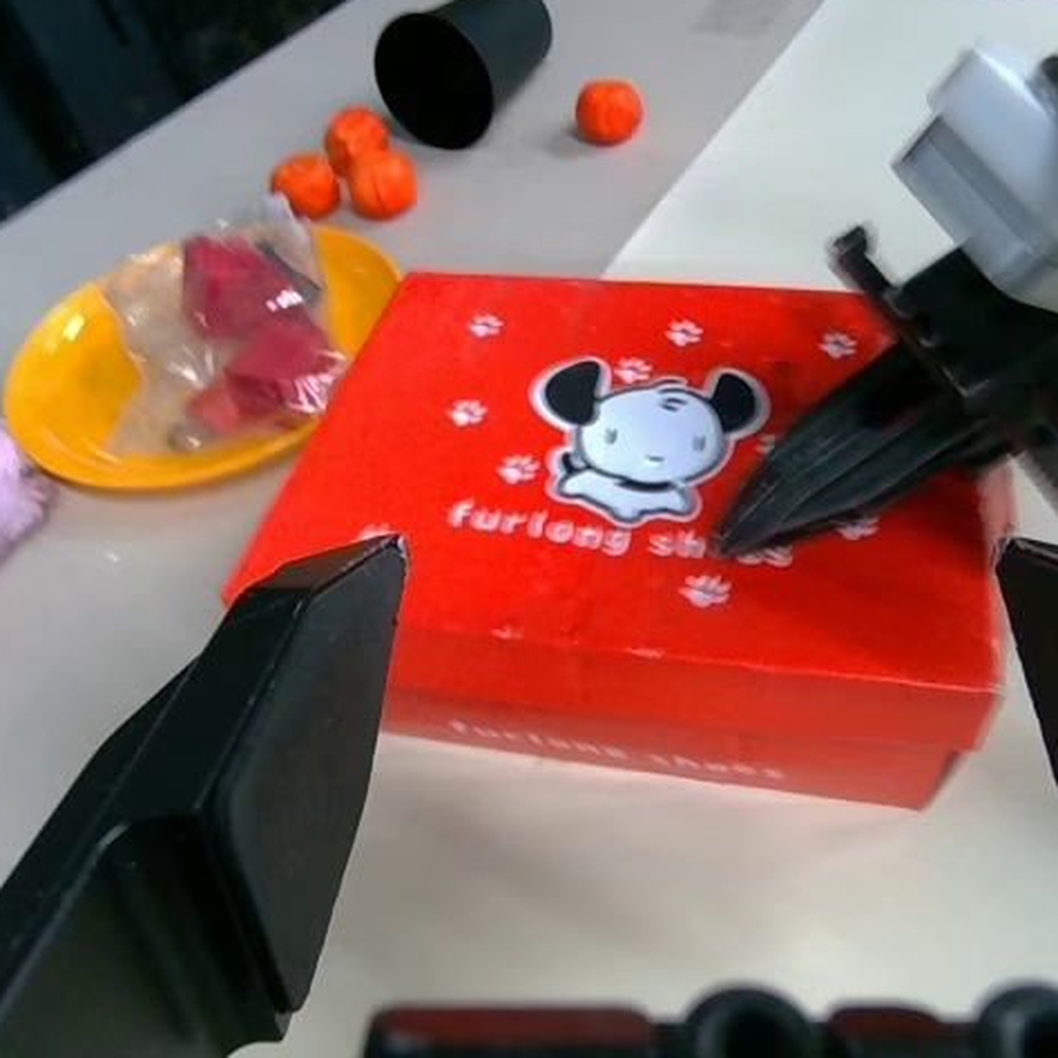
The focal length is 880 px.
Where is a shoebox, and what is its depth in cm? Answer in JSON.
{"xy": [655, 523], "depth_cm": 24.7}
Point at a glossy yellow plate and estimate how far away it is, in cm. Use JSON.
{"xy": [74, 389], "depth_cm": 41.4}
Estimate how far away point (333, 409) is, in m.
0.289
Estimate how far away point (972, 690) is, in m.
0.208
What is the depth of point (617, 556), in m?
0.241
